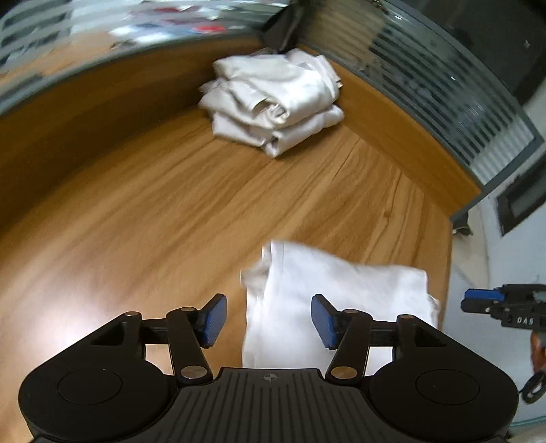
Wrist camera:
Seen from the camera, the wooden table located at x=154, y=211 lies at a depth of 27.0 cm.
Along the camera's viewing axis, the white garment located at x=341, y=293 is 27.0 cm out.
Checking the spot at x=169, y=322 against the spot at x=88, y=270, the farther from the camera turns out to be the spot at x=88, y=270.
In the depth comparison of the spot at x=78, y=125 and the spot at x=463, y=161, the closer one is the spot at x=78, y=125.
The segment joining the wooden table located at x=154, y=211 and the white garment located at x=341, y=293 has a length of 22.9 cm.
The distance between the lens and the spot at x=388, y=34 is 38.6 cm.
